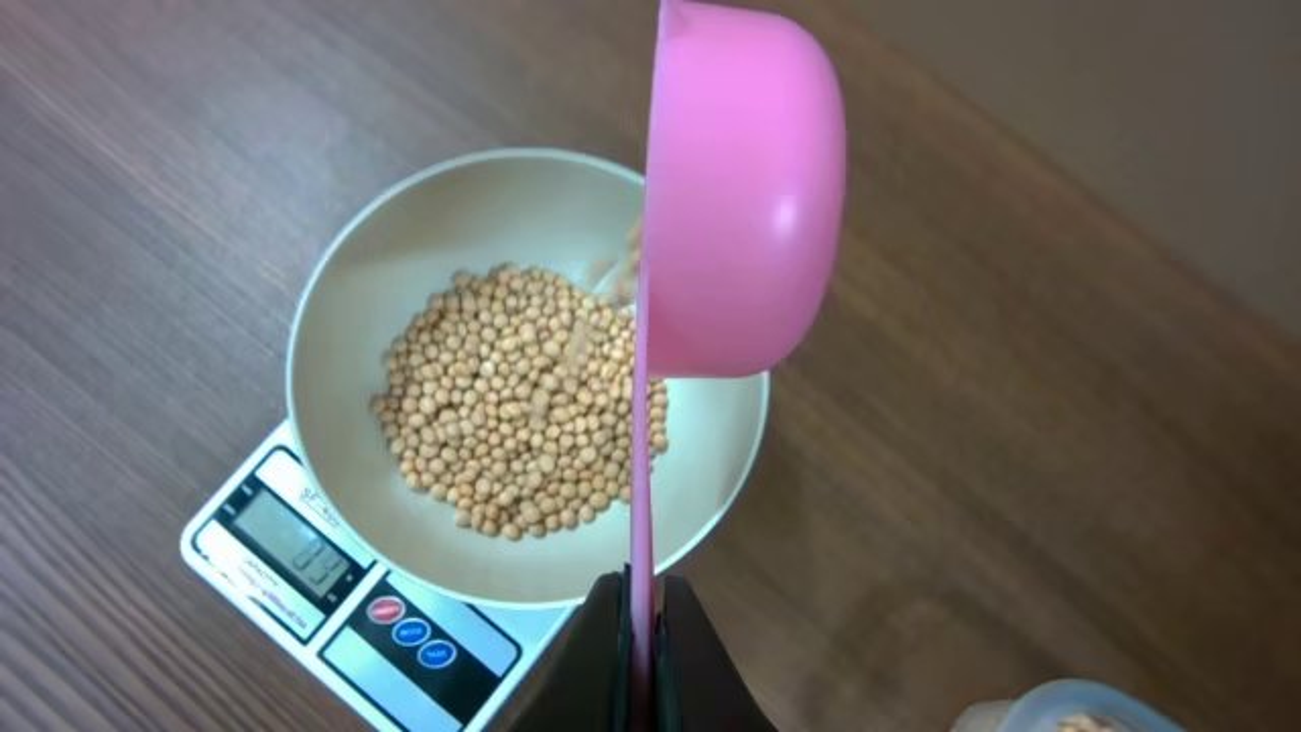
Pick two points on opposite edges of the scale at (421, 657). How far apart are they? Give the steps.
Real size ≈ 15.3 cm
Edge pixels: (214, 499), (510, 692)
Size in the image = √((510 - 214)² + (692 - 499)²) = 353 px
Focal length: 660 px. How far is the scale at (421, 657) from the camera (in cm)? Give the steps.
Distance = focal length · real size / size in the image = 660 · 15.3 / 353 = 28.6 cm
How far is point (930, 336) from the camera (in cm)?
37.9
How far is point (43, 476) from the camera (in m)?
0.29
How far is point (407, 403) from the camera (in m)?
0.27
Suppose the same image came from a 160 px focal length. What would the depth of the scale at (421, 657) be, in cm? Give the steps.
Distance = focal length · real size / size in the image = 160 · 15.3 / 353 = 6.9 cm
